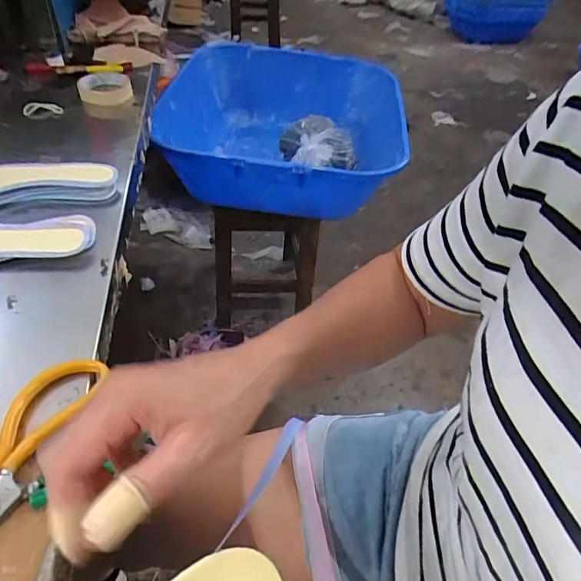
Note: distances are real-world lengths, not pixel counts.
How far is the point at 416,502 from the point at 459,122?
211.0cm

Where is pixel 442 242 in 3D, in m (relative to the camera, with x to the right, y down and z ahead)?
(0.110, -0.035, 0.331)

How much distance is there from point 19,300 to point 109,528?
305 millimetres

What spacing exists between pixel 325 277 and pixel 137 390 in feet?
5.744

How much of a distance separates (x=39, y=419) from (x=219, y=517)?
0.159 metres

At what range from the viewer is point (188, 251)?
1614mm

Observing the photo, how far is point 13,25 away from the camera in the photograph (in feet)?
2.600

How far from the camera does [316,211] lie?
96.6 cm

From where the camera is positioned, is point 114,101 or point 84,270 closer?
point 84,270

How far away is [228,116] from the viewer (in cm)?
111.5

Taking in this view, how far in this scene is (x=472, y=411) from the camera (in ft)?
0.777

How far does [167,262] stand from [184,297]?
14.0 cm

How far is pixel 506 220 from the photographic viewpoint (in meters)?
0.261

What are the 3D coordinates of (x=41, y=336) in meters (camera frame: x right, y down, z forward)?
(-0.225, 0.042, 0.411)

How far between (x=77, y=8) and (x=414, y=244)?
776 millimetres

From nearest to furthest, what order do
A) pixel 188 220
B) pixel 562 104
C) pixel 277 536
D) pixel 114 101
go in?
1. pixel 562 104
2. pixel 277 536
3. pixel 114 101
4. pixel 188 220

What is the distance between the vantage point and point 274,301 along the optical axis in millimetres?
1415

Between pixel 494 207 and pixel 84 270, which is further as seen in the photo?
pixel 84 270

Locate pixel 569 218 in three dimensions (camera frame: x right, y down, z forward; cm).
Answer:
(13.1, -3.4, 21.5)

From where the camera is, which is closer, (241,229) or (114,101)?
(114,101)

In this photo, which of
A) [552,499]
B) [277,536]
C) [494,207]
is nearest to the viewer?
[552,499]

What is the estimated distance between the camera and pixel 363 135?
1.055 m

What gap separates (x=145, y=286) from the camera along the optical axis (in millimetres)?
1425
